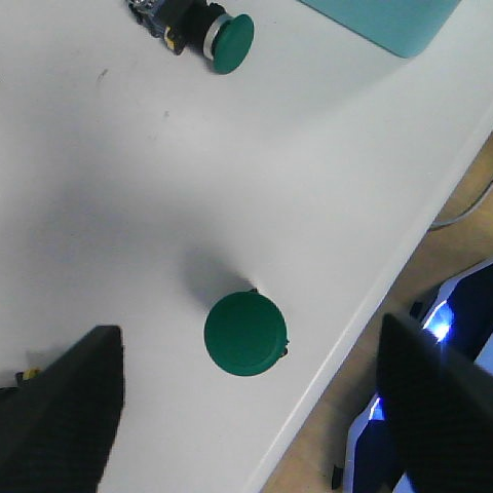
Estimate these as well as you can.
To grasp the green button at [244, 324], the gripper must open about 3.7 centimeters.
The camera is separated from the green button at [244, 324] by 23.0 centimeters.
